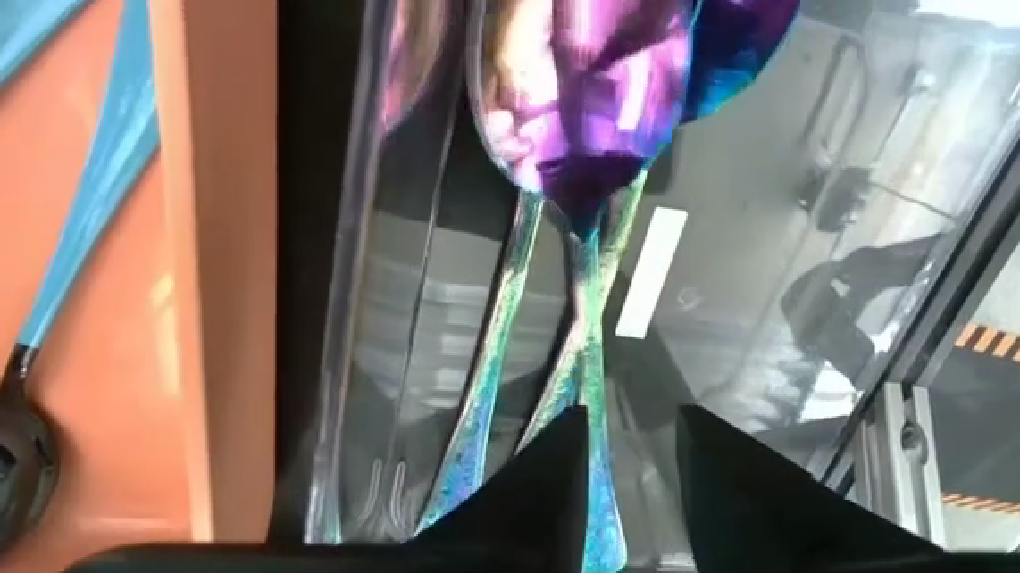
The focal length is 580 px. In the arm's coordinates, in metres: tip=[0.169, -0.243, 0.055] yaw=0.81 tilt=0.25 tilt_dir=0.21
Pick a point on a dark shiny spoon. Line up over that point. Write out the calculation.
Dark shiny spoon: at (125, 143)
Going straight down, the gripper lands at: (569, 297)
Offset right in the image ≈ -0.094 m
Offset up in the image ≈ 0.047 m
Image right, in the arm's axes = (cos(yaw), sin(yaw)) = (cos(0.81), sin(0.81)) = (0.689, 0.724)
Image up, in the arm's axes = (-sin(yaw), cos(yaw)) = (-0.724, 0.689)
Move = offset right × image right + offset up × image up = -0.094 × (0.689, 0.724) + 0.047 × (-0.724, 0.689) = (-0.099, -0.036) m
Target = tip + move = (0.169, -0.243) + (-0.099, -0.036) = (0.070, -0.279) m
Length of the move = √((-0.099)² + (-0.036)²) = 0.105 m
Already lined up (within 0.02 m)? 0.105 ≥ 0.02, so no
